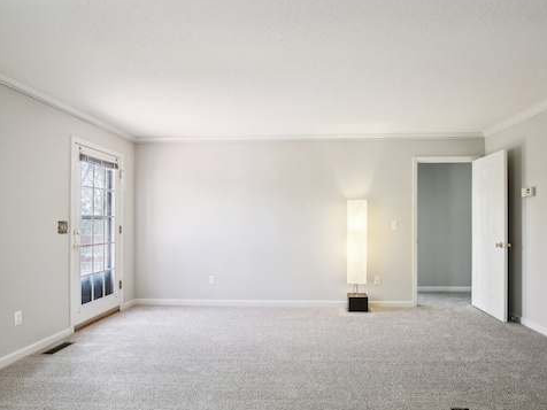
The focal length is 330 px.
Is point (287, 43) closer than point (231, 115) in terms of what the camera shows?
Yes

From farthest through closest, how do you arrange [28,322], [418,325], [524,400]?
[418,325], [28,322], [524,400]

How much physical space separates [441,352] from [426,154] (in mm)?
2860

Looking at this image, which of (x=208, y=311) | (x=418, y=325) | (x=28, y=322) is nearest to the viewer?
(x=28, y=322)

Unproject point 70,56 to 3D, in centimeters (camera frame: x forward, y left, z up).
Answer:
(267, 156, 114)

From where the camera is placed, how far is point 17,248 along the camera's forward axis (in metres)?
3.14

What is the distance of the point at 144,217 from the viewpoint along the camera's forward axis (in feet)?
16.8

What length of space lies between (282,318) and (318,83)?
113 inches

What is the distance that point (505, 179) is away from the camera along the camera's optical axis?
3914mm

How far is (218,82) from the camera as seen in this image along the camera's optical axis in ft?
10.0

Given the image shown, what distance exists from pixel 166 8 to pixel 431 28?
1664 millimetres

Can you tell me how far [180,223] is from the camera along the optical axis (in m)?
5.06

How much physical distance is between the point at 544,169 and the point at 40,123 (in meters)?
5.33

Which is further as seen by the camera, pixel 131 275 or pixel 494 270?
pixel 131 275

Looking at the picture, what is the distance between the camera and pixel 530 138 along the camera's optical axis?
370 centimetres

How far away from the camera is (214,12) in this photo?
204 cm

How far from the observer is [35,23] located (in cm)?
223

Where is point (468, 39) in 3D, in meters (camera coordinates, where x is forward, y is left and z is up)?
(2.23, -1.35, 1.15)

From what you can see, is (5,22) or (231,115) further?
(231,115)

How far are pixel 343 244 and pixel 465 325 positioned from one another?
1.86m

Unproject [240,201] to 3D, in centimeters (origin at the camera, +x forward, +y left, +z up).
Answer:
(500, 48, 5)

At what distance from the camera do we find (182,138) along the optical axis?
5068 mm

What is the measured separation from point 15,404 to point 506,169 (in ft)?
17.1
